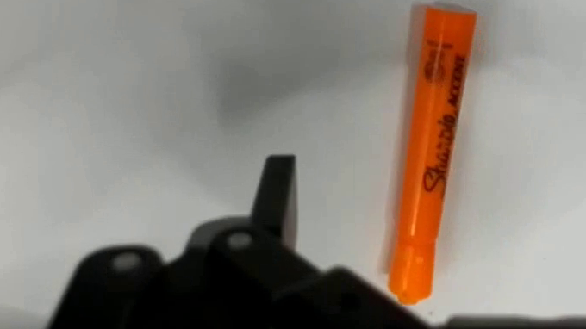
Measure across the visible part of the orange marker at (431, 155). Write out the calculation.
Physical size: about 1.5 cm
Endpoints: (407, 152), (451, 158)
Apparent size = sqrt((451 - 407)^2 + (158 - 152)^2) = 44 px
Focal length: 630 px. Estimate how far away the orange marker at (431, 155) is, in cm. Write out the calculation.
Distance = focal length * physical size / apparent size = 630 * 1.5 / 44 = 21.5 cm
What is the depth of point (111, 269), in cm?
10.5
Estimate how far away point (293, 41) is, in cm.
22.9
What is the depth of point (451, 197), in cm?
25.2
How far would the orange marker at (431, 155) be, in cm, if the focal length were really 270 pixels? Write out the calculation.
Distance = focal length * physical size / apparent size = 270 * 1.5 / 44 = 9.2 cm
